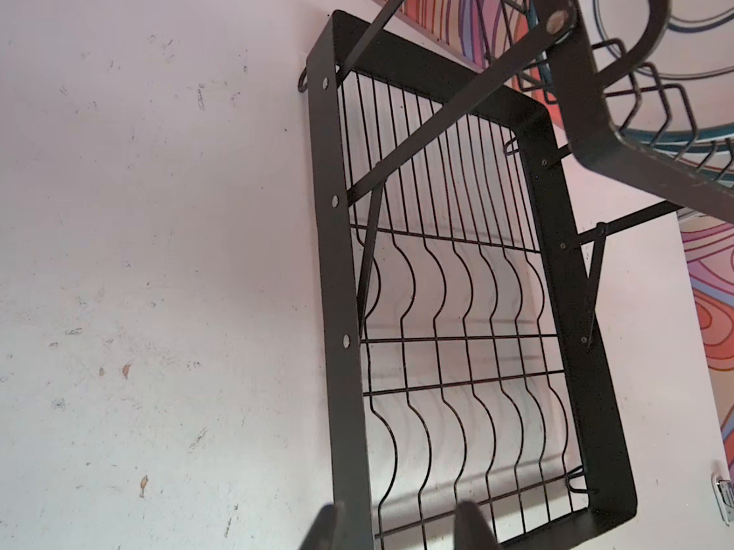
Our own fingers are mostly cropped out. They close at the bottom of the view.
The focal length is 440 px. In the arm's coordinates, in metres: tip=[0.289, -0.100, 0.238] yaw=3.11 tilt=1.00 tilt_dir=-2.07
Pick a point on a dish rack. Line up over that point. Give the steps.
Dish rack: pixel (467, 370)
Spot straight below the gripper: (179, 495)
Error right in the image ≈ 0.218 m
Error up in the image ≈ 0.089 m
Image right, in the arm's axes = (cos(yaw), sin(yaw)) = (cos(3.11), sin(3.11)) = (-1.000, 0.032)
Image up, in the arm's axes = (-sin(yaw), cos(yaw)) = (-0.032, -1.000)
Move = error right × image right + error up × image up = 0.218 × (-1.000, 0.032) + 0.089 × (-0.032, -1.000) = (-0.221, -0.082) m
Goal = tip + move = (0.289, -0.100) + (-0.221, -0.082) = (0.068, -0.182) m
Distance to move = √((-0.221)² + (-0.082)²) = 0.236 m
Lined up already (within 0.02 m)? 0.236 ≥ 0.02, so no
